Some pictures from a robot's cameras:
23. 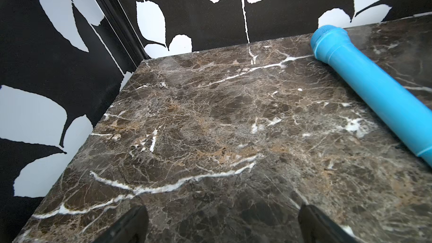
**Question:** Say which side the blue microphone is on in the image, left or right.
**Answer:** right

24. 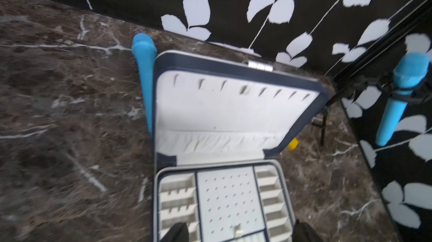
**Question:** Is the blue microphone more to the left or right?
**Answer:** right

